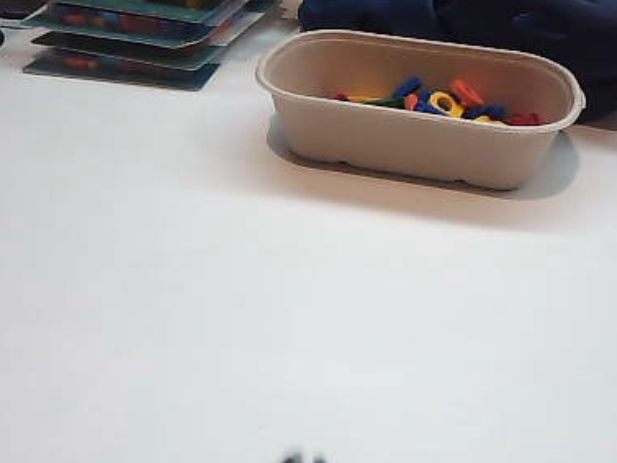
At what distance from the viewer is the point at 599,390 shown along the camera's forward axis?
11.73 inches

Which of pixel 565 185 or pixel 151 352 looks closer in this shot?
pixel 151 352

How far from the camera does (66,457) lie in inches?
10.82

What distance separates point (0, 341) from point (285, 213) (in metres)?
0.147

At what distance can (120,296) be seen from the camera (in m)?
0.344

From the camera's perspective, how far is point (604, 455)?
0.273 metres

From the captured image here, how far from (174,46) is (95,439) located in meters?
0.310

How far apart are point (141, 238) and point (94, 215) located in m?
0.034

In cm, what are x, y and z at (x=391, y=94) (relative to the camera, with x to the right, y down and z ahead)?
(5.5, -9.0, 48.1)

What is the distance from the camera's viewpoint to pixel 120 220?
0.393 m

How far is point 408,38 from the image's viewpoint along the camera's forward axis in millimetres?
479

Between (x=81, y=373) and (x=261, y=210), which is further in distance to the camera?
(x=261, y=210)

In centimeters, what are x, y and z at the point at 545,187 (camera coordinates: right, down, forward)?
(13.9, -2.6, 42.6)

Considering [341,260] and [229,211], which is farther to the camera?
[229,211]

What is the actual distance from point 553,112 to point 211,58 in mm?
250

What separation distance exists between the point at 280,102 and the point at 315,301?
0.129 m

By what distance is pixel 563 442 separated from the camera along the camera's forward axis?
278 millimetres

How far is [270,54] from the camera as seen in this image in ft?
1.487

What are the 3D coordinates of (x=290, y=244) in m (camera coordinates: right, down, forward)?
(-0.009, 0.006, 0.376)

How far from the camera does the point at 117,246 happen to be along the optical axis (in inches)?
14.78

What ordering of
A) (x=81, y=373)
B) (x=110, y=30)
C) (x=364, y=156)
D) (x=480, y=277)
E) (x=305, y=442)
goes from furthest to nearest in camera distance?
(x=110, y=30)
(x=364, y=156)
(x=480, y=277)
(x=81, y=373)
(x=305, y=442)

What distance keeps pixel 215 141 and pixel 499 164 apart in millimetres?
176

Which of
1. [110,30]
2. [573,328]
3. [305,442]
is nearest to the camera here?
[305,442]
